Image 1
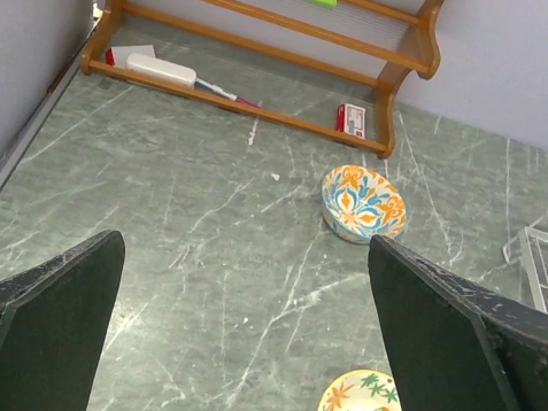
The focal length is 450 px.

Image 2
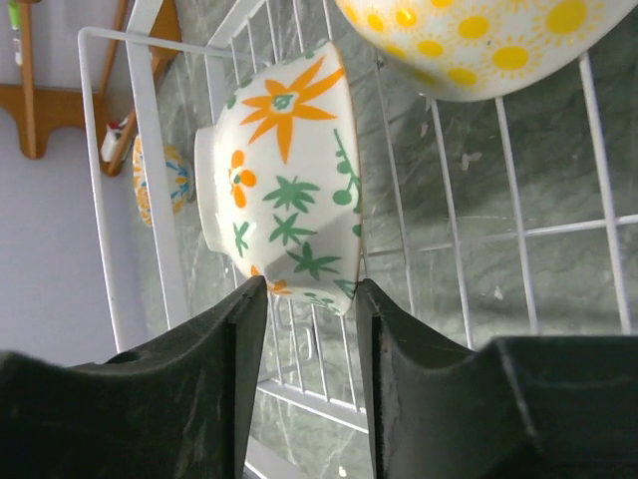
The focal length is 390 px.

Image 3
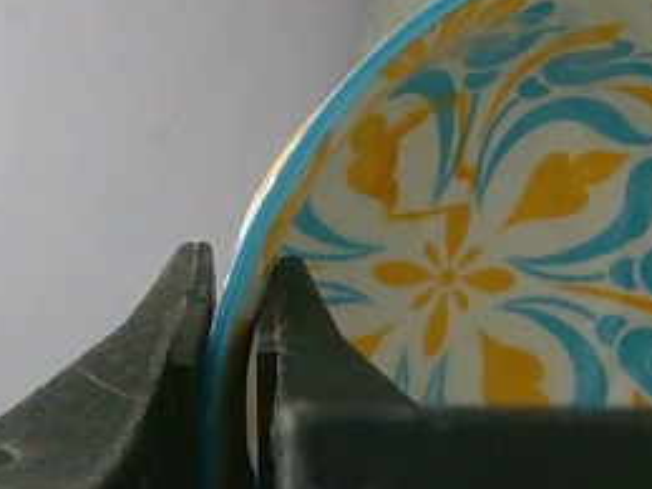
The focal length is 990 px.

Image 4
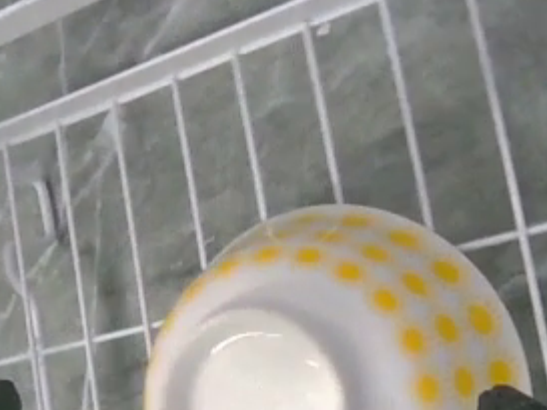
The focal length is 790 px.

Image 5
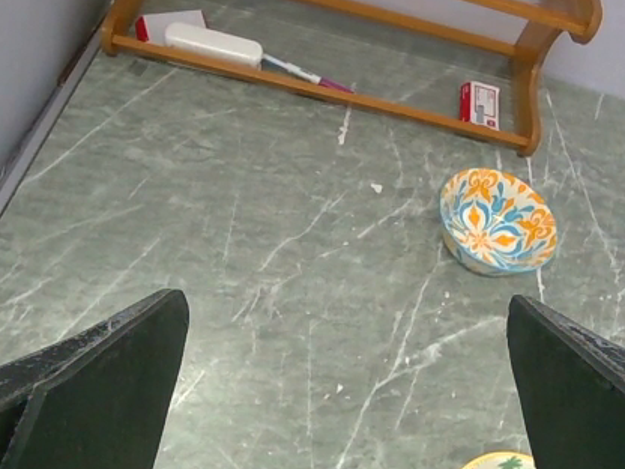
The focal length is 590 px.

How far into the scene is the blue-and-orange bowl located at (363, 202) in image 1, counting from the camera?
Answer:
Close to 64.7 cm.
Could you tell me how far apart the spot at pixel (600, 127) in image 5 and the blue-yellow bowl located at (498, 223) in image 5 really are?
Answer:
About 26.8 cm.
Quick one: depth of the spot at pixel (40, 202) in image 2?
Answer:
Roughly 81.1 cm from the viewpoint.
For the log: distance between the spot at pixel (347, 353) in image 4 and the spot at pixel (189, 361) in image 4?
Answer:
Roughly 4.4 cm.
